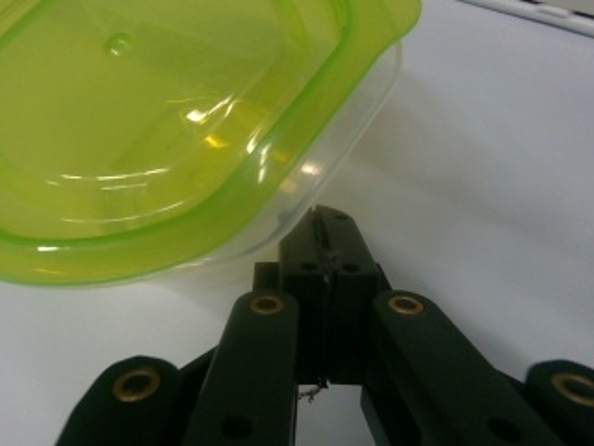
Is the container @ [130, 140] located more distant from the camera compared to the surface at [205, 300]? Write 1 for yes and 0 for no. 1
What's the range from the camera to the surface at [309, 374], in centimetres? 7.7 centimetres.
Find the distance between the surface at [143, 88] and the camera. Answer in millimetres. 155 millimetres.
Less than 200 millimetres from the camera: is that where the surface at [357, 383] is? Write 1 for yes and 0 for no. 1
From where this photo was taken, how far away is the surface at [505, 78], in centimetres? 14.1 centimetres.
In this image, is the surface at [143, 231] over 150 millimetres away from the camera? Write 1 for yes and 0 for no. 0
